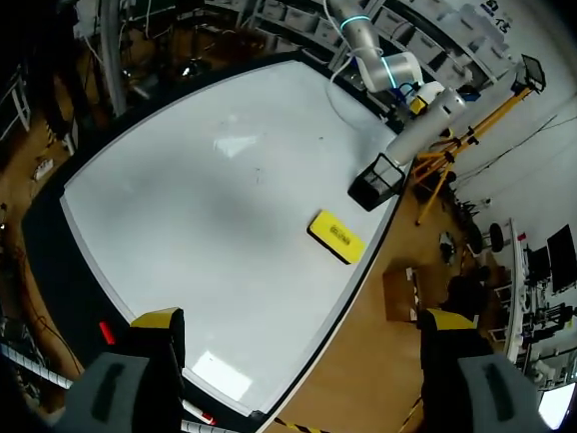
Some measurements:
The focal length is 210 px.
### How far is the surface at (293, 194) to the surface at (390, 189)? Answer in meters. Digits only.
0.195

### Who's farther from the camera here, the surface at (357, 141) or the surface at (293, 194)?
surface at (357, 141)

### distance from camera to the surface at (360, 304)? Answer in meters. Digits only.
1.196

### Determine the additional camera distance of the surface at (390, 189) over the surface at (220, 328). Answer in meters. Digits only.
0.105

